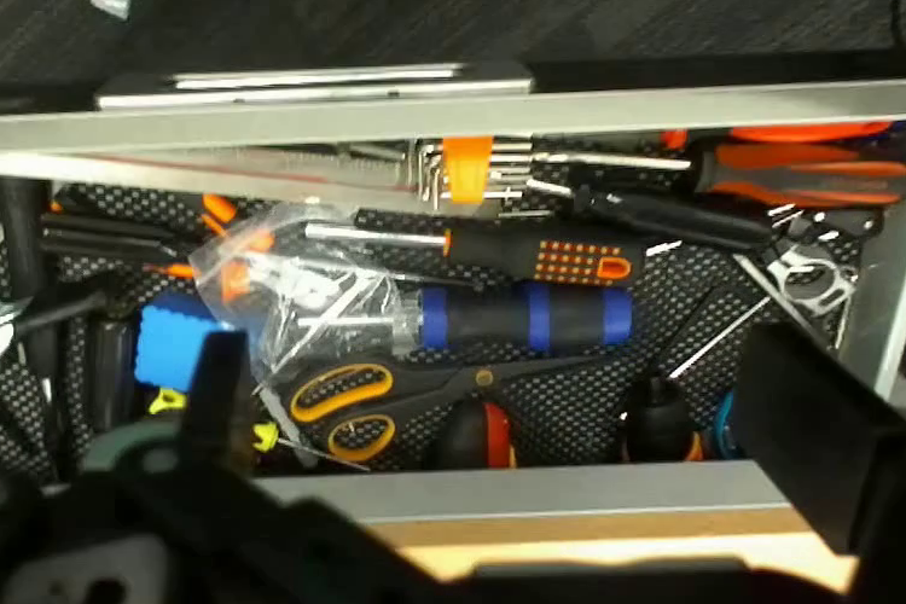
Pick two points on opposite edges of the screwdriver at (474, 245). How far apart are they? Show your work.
Actual span ≈ 18.1 cm
Edge pixels: (304, 232), (641, 258)
Apparent span = √((641 - 304)² + (258 - 232)²) = 338 px
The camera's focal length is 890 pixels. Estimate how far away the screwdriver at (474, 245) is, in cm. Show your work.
Distance = focal length · actual span / apparent span = 890 · 18.1 / 338 = 47.7 cm
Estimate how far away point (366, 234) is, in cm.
47.4
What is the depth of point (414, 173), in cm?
46.4
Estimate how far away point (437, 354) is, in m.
0.51
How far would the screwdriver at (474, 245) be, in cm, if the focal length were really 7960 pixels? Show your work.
Distance = focal length · actual span / apparent span = 7960 · 18.1 / 338 = 426.3 cm
